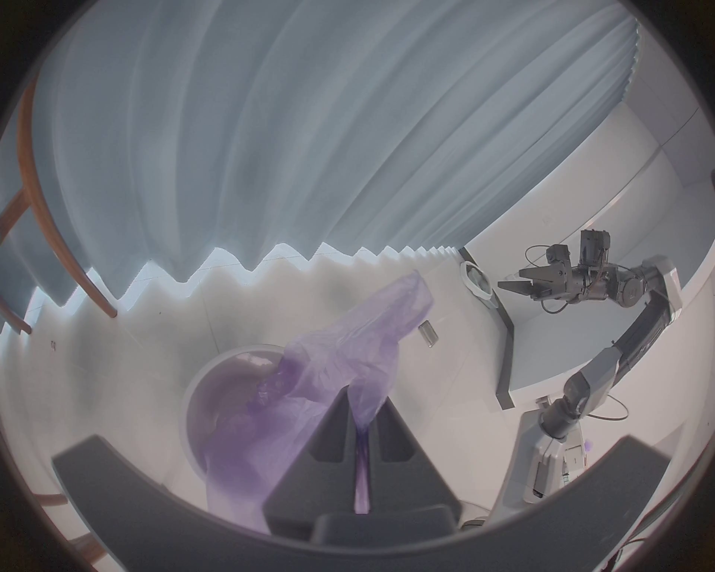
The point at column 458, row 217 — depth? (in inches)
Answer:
Around 43.2 inches
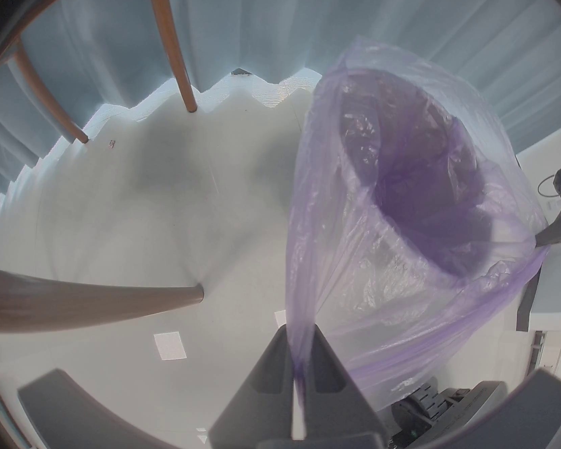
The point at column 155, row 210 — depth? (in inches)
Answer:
Around 12.1 inches
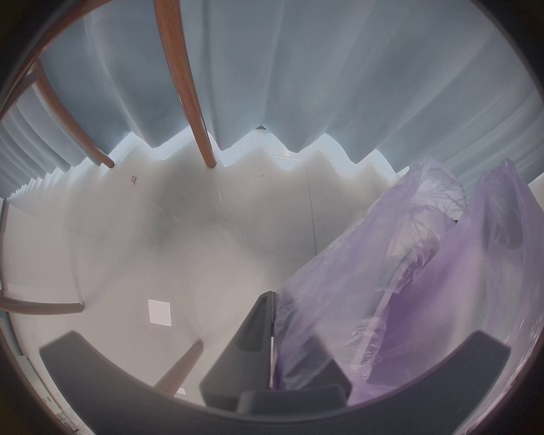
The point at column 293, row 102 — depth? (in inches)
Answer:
Around 9.7 inches
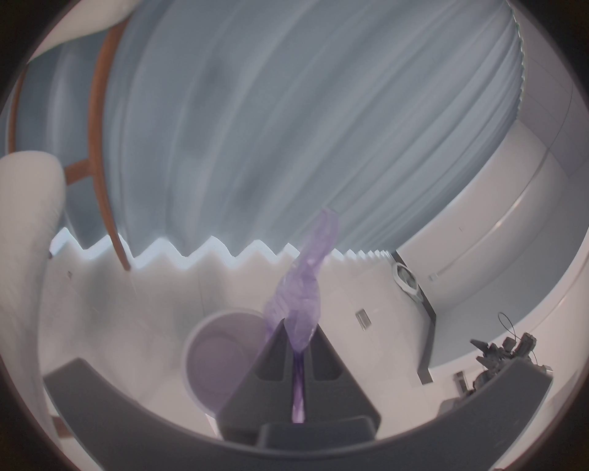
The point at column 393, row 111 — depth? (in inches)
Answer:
Around 15.3 inches
